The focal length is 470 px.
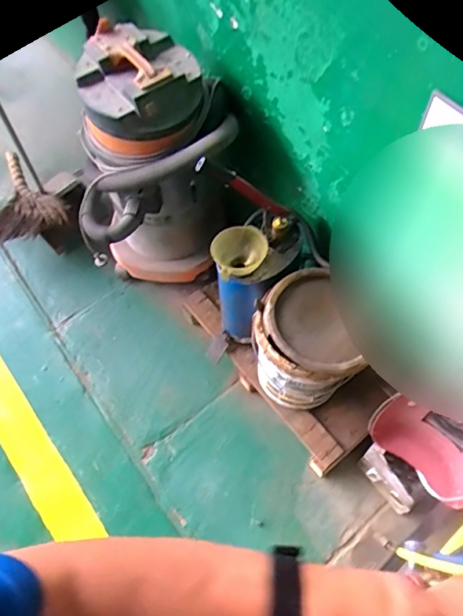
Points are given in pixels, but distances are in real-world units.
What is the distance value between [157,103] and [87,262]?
0.631 meters

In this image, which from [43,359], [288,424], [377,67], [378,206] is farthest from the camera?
[43,359]

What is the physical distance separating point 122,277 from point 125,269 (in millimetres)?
41

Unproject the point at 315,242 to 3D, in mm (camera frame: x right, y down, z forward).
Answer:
(218, -169, 1212)

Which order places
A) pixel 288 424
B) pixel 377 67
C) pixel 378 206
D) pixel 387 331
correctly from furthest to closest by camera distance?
1. pixel 288 424
2. pixel 387 331
3. pixel 378 206
4. pixel 377 67

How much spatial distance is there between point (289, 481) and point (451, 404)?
465 millimetres

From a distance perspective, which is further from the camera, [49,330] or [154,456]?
[49,330]

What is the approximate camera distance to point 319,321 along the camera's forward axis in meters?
1.039

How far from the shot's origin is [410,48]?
72.2 centimetres

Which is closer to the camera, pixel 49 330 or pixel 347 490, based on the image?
pixel 347 490

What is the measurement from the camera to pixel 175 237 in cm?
137.4

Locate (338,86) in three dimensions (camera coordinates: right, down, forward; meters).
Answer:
(0.201, -0.417, 0.881)

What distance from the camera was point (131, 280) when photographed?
4.946 ft

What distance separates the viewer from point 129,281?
1509 mm

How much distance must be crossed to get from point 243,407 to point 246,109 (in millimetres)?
798

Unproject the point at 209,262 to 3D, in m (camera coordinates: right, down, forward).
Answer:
(-0.071, -0.144, 1.497)

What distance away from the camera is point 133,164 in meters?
1.075

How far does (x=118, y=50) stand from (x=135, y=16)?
41.3 cm

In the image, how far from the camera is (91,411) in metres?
1.321

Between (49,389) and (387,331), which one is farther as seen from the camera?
(49,389)

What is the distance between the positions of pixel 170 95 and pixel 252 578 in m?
0.965

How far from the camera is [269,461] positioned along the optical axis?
1.297 m

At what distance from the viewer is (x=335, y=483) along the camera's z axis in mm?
1256
